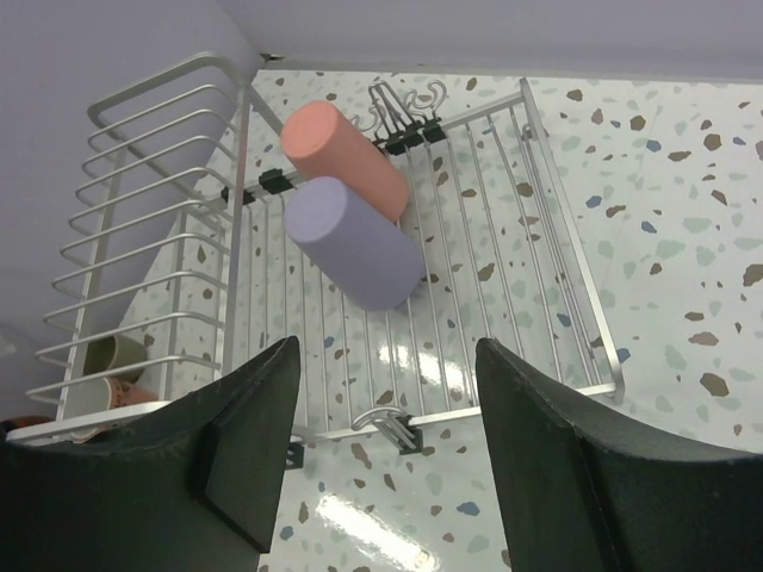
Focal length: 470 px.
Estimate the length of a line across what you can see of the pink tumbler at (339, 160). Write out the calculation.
Physical size: about 14.2 cm
Edges: (292, 115), (398, 218)
Apparent size = sqrt((398 - 292)^2 + (218 - 115)^2) = 148 px
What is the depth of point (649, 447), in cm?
6.4
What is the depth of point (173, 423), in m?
0.081
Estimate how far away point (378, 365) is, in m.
0.492
